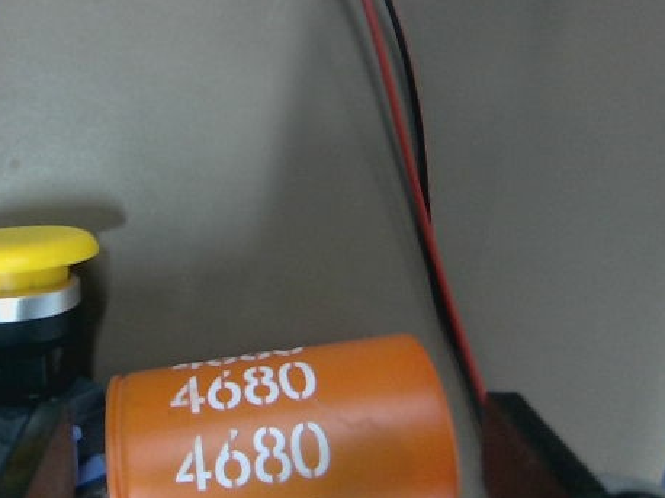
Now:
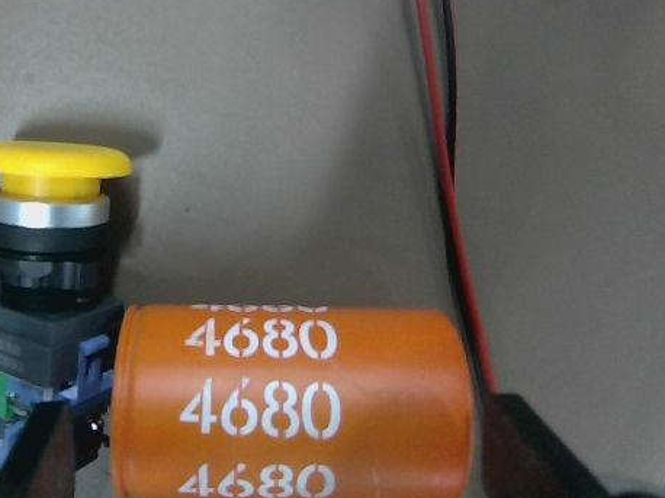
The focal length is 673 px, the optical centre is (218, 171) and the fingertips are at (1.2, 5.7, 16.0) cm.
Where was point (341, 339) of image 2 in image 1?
[320, 376]
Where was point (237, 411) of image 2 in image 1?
[230, 464]
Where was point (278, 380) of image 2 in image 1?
[265, 427]
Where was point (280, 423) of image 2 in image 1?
[273, 468]
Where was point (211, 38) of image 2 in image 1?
[185, 109]
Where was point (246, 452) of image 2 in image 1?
out of view
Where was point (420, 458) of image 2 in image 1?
[411, 482]
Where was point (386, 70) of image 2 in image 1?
[355, 123]
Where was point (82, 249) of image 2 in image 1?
[56, 336]
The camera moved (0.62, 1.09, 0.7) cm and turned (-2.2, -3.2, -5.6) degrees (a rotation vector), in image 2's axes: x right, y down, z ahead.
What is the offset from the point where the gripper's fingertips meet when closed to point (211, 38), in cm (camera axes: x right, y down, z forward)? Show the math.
Match in image 1: (185, 109)
Lens distortion: small
Corrected for the turn = (185, 109) rotated by (2.2, 3.2, 5.6) degrees = (230, 82)
Shift in y = 82 − 38 = 44 px
Pixels from centre = 82 − 171 = -89 px
Depth = (focal length × move down − pixels from centre × move ahead) / shift = (673 × 1.09 − (-89) × 0.7) / 44 = (733.57 − (-62.3)) / 44 = 795.87 / 44 = 18.1 cm
Right of the camera = (x − centre x) × depth / focal length = (211 − 218) × 18.1 / 673 = -0.2 cm
Down from the camera = (y − centre y) × depth / focal length = (38 − 171) × 18.1 / 673 = -3.6 cm
Offset = (right, down, depth) − fingertips = (-0.2, -3.6, 18.1) − (1.2, 5.7, 16.0) = (-1.4, -9.3, 2.1) cm
Between the fingers? no
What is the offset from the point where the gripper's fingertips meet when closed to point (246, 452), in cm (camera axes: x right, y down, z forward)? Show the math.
Match in image 1: out of view, so can't triangulate
Depth by eye ≈ 14.6 cm
Right of the camera = (x − centre x) × depth / focal length = (246 − 218) × 14.6 / 673 = 0.6 cm
Down from the camera = (y − centre y) × depth / focal length = (452 − 171) × 14.6 / 673 = 6.1 cm
Offset = (right, down, depth) − fingertips = (0.6, 6.1, 14.6) − (1.2, 5.7, 16.0) = (-0.6, 0.4, -1.4) cm
Between the fingers? yes
